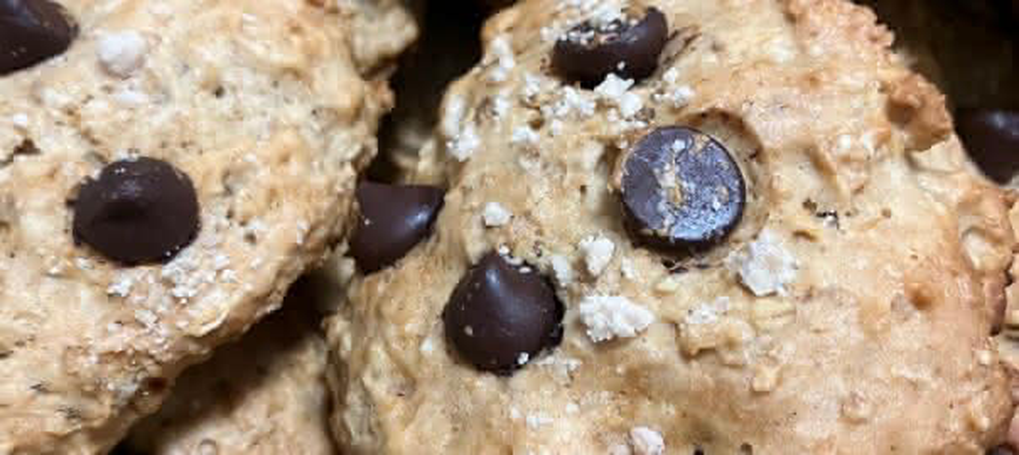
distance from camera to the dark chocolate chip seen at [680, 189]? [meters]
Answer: About 0.130m.
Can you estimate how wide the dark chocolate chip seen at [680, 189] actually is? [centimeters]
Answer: 1.0cm, roughly.
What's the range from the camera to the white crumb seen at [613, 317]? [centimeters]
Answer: Around 13.1cm.
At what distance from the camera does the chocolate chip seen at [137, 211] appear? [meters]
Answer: About 0.130m from the camera.
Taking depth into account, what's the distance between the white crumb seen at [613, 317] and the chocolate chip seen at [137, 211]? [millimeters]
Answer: 39mm
